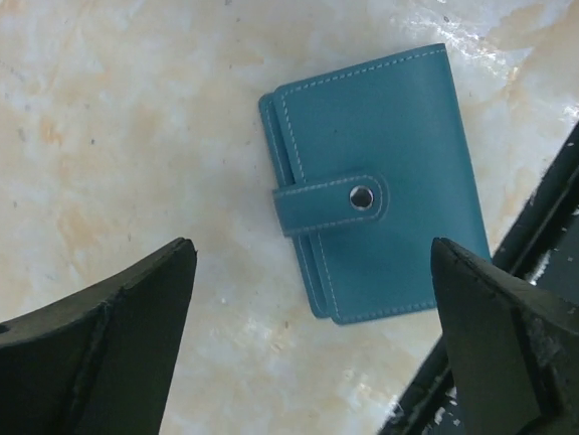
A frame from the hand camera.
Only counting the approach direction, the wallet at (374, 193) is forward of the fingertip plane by 3.0 cm.
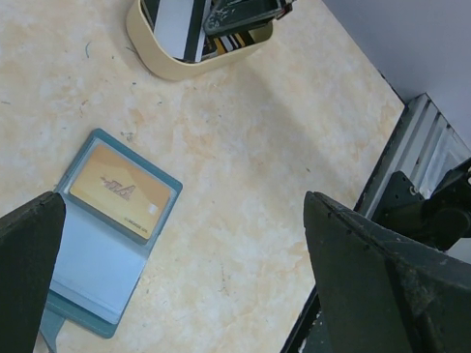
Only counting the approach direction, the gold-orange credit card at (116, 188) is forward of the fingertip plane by 13.9 cm.
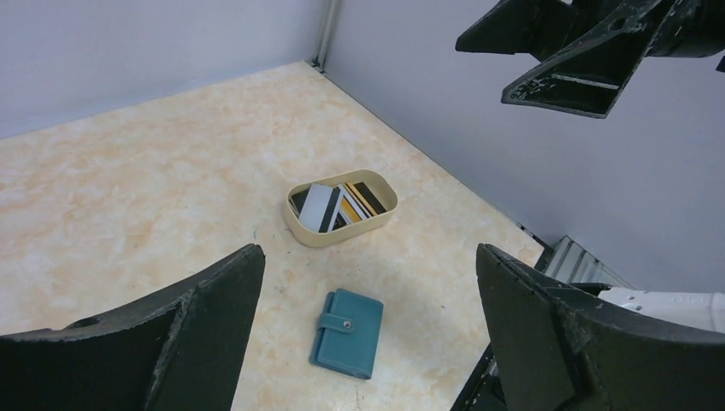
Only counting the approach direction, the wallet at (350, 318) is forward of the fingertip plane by 12.1 cm.
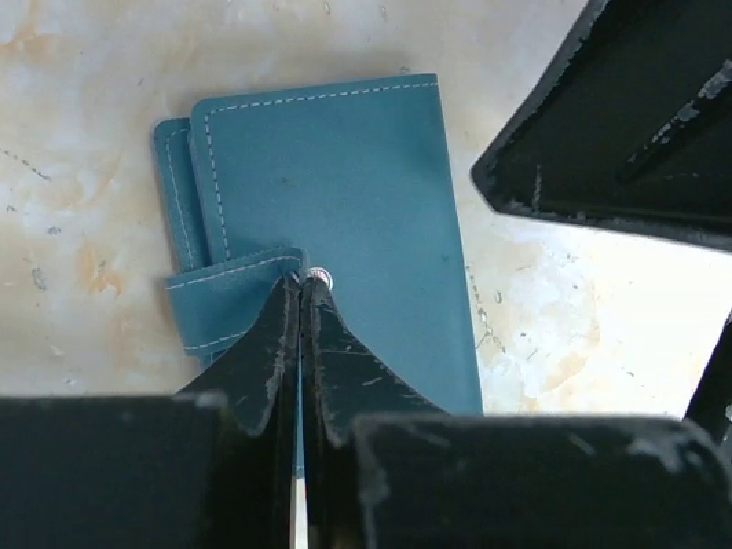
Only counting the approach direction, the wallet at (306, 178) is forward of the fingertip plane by 3.2 cm.
